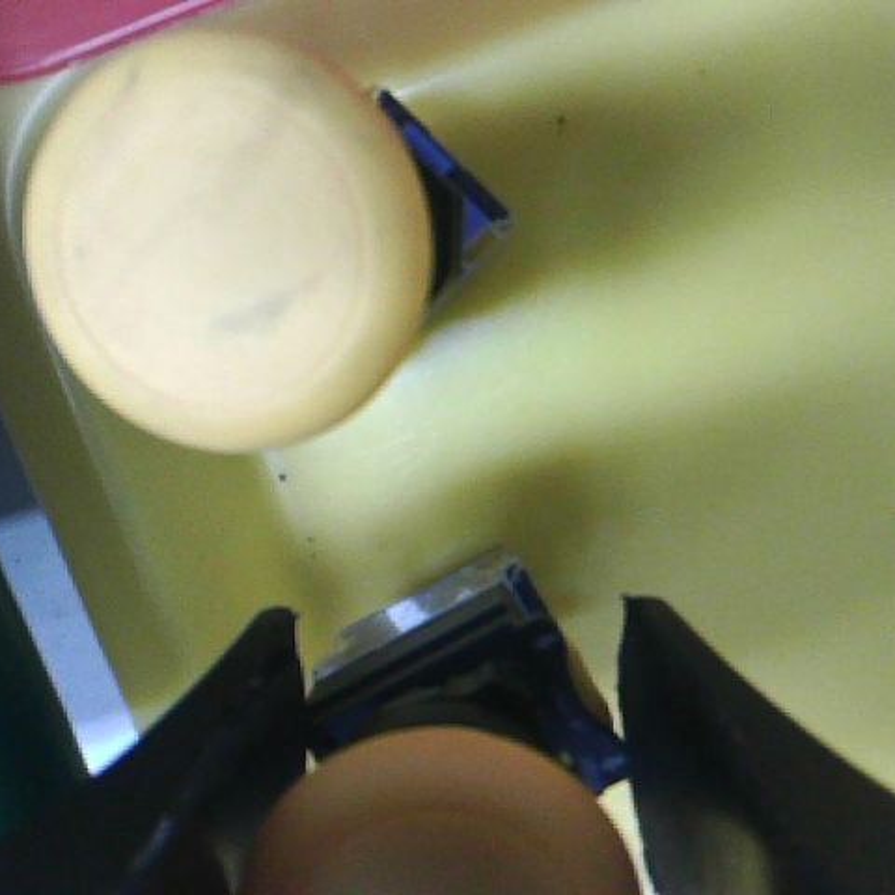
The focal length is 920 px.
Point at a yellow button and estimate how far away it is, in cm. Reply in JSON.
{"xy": [228, 243], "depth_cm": 8.2}
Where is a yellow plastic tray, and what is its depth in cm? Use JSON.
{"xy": [746, 383], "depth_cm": 15.6}
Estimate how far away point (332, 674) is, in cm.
12.0
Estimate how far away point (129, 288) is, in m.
0.084
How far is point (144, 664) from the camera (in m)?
0.144
